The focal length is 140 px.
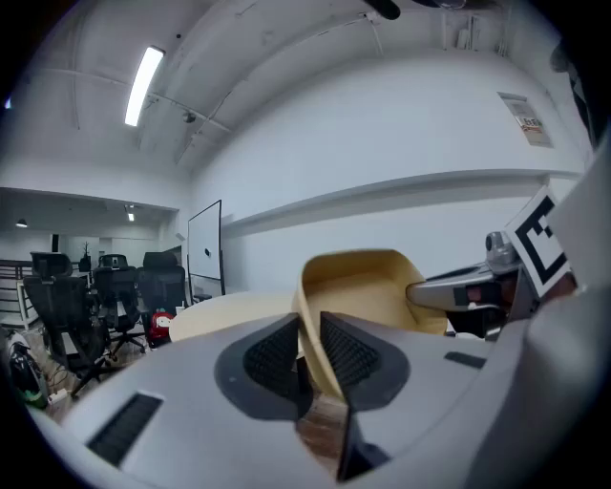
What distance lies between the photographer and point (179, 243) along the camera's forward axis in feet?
9.525

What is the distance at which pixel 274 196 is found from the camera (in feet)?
4.151

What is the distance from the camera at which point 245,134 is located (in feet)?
5.278

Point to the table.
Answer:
(234, 313)

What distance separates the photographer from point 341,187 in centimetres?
95.7

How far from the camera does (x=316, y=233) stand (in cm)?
120.7

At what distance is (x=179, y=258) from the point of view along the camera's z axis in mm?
2998

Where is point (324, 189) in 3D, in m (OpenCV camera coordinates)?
(0.139, -0.408, 1.023)

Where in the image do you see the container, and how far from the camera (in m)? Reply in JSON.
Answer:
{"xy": [368, 292], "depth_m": 0.149}

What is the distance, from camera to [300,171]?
113.9 centimetres

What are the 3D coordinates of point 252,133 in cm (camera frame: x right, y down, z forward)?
(-68.7, -144.8, 153.4)

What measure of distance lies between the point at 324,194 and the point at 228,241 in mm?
1498

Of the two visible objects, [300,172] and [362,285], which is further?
[300,172]

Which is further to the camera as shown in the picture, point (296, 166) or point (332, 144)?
point (296, 166)

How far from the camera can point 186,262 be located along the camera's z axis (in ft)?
7.982

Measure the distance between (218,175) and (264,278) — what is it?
1.735 meters

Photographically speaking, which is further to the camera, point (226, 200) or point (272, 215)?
point (226, 200)

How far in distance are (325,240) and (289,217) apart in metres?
0.421

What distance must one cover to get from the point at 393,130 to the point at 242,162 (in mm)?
1633
